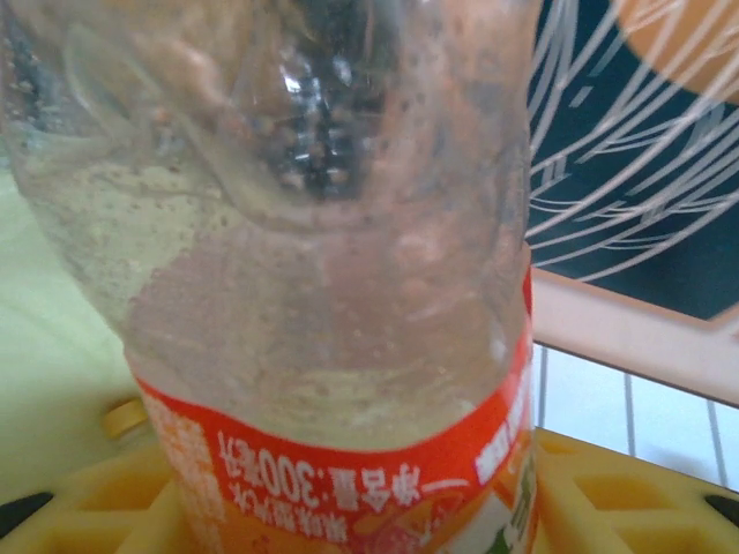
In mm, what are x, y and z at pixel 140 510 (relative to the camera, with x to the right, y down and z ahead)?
(-31, 31, 62)

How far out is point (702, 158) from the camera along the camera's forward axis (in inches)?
12.03

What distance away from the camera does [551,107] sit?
0.995ft

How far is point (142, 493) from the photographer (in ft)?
0.231

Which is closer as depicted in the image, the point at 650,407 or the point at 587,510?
the point at 587,510

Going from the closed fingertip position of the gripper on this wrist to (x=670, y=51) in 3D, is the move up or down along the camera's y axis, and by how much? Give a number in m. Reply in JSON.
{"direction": "up", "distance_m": 0.165}

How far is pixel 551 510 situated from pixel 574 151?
31.3 cm

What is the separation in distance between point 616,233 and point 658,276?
6.8 centimetres

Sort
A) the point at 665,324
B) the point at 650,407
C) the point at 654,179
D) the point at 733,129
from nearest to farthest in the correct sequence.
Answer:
1. the point at 733,129
2. the point at 654,179
3. the point at 665,324
4. the point at 650,407

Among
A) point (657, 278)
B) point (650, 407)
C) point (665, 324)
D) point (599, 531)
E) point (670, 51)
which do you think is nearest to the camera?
point (599, 531)

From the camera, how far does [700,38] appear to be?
0.823 ft

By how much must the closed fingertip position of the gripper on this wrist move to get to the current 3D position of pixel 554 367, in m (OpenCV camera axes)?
(0.208, 0.064, 0.414)

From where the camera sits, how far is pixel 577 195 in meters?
0.355

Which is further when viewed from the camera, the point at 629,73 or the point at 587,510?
the point at 629,73

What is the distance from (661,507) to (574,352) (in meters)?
0.505

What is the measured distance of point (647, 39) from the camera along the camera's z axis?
0.258 metres

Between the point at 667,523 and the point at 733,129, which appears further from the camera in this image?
the point at 733,129

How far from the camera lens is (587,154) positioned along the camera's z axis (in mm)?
324

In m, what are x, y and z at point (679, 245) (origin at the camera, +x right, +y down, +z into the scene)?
(0.255, -0.028, 0.369)

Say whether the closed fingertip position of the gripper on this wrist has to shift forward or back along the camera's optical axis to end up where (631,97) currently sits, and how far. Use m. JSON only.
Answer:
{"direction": "forward", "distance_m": 0.191}

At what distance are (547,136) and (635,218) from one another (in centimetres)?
10.7

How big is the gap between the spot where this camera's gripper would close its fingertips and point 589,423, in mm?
466

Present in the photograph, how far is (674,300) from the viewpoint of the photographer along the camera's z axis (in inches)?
16.56

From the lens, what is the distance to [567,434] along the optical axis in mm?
469

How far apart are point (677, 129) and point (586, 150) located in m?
0.055

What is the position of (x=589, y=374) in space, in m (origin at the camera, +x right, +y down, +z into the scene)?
(0.249, 0.107, 0.510)

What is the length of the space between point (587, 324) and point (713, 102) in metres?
0.260
